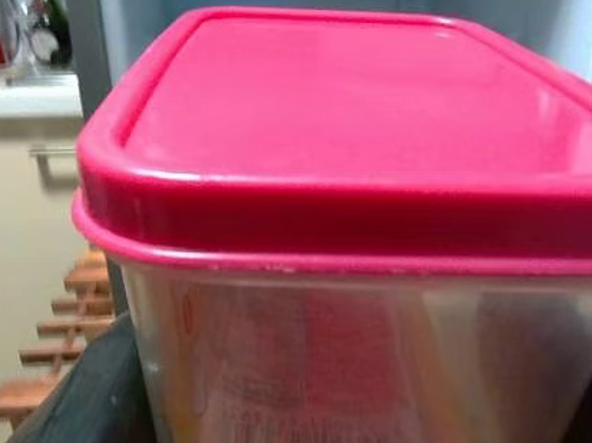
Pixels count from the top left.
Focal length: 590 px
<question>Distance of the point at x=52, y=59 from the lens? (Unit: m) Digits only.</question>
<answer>1.126</answer>
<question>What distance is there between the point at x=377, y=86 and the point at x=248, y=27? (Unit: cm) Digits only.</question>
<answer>4.0</answer>
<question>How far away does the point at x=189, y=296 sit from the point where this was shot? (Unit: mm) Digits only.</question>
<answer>59</answer>
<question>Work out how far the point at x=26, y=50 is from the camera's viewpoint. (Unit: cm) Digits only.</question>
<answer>115.0</answer>
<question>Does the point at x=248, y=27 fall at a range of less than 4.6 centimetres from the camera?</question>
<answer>no</answer>
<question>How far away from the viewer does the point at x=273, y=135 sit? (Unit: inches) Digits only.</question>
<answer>2.5</answer>
